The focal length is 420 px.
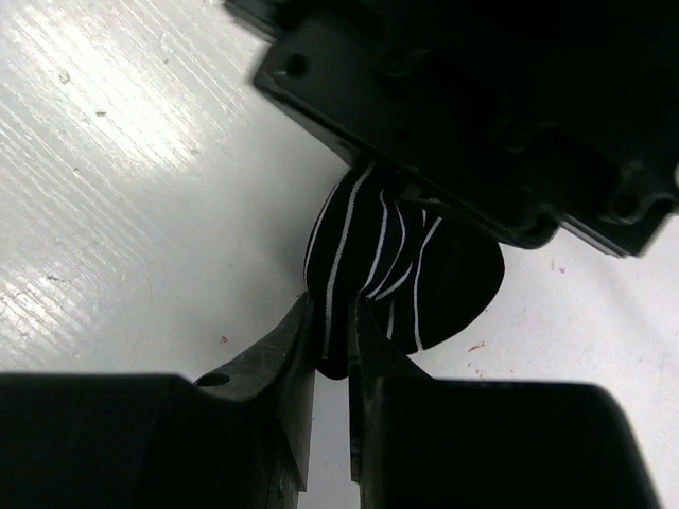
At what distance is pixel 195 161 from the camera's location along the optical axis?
143 mm

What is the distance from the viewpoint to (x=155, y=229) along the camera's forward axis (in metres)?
0.138

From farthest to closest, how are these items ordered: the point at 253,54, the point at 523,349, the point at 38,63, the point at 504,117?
1. the point at 523,349
2. the point at 253,54
3. the point at 38,63
4. the point at 504,117

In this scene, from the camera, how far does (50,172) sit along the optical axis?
12.8 centimetres

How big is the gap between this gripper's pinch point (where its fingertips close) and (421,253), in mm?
41

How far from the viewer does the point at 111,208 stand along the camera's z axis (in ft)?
0.438

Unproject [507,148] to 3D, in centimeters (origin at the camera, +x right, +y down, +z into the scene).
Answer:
(2.4, -1.6, 6.3)

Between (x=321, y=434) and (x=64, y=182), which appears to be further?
(x=321, y=434)

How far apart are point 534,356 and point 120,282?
0.177 meters

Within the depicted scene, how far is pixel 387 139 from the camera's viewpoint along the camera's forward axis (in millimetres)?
67

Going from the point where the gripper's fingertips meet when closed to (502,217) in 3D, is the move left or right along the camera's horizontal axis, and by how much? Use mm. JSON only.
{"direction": "right", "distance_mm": 30}

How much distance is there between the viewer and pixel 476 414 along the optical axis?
0.105 feet

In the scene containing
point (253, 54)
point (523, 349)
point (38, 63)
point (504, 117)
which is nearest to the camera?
point (504, 117)

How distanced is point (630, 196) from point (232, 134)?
4.91 inches

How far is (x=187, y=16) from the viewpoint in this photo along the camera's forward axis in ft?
0.470

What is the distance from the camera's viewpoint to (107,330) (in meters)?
0.132

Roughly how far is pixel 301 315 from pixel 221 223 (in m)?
0.050

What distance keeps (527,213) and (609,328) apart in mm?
188

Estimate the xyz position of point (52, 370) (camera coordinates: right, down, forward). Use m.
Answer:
(-0.091, 0.036, 0.127)

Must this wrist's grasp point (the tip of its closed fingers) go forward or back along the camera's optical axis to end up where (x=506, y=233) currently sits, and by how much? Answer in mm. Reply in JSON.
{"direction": "back", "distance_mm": 76}

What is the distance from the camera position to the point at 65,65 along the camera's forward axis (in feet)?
0.426

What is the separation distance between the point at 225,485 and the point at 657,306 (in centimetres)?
25.6

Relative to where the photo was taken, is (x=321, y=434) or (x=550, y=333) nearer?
(x=321, y=434)

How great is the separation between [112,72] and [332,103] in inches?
4.18

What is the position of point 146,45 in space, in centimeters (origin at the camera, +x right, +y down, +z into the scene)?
(-6.8, -7.0, 13.8)

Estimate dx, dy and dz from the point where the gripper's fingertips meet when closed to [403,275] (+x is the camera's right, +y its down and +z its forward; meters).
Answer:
(0.026, -0.010, 0.010)

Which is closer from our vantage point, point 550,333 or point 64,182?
point 64,182
